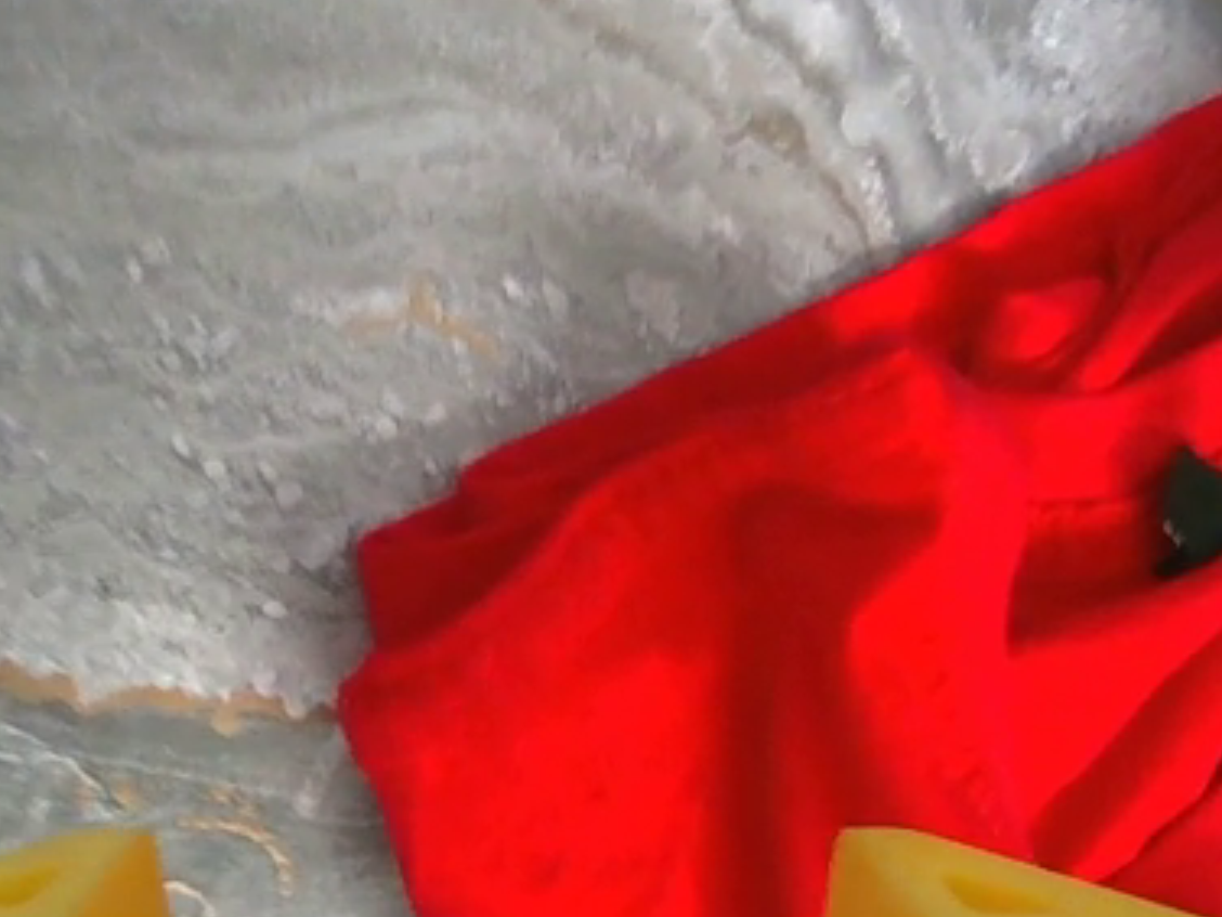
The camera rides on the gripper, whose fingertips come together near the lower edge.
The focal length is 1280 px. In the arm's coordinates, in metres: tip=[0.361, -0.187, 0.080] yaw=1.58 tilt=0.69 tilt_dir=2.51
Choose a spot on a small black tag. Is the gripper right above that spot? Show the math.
Small black tag: at (1210, 515)
Spot straight below the gripper: (260, 763)
Offset right in the picture: about 0.124 m
Offset up in the picture: about 0.029 m
Picture right, in the arm's axes = (cos(yaw), sin(yaw)) = (cos(1.58), sin(1.58)) = (-0.009, 1.000)
Picture up, in the arm's axes = (-sin(yaw), cos(yaw)) = (-1.000, -0.009)
Move = offset right * picture right + offset up * picture up = 0.124 * (-0.009, 1.000) + 0.029 * (-1.000, -0.009) = (-0.030, 0.124) m
Target = tip + move = (0.361, -0.187) + (-0.030, 0.124) = (0.331, -0.063) m
Length of the move = sqrt((-0.030)^2 + 0.124^2) = 0.128 m
Lined up (within 0.02 m)? 0.128 >= 0.02, so no
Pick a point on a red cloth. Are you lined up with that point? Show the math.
Red cloth: at (820, 583)
Spot straight below the gripper: (260, 763)
Offset right in the picture: about 0.051 m
Offset up in the picture: about 0.022 m
Picture right, in the arm's axes = (cos(yaw), sin(yaw)) = (cos(1.58), sin(1.58)) = (-0.009, 1.000)
Picture up, in the arm's axes = (-sin(yaw), cos(yaw)) = (-1.000, -0.009)
Move = offset right * picture right + offset up * picture up = 0.051 * (-0.009, 1.000) + 0.022 * (-1.000, -0.009) = (-0.022, 0.051) m
Target = tip + move = (0.361, -0.187) + (-0.022, 0.051) = (0.339, -0.136) m
Length of the move = sqrt((-0.022)^2 + 0.051^2) = 0.056 m
Lined up (within 0.02 m)? 0.056 >= 0.02, so no
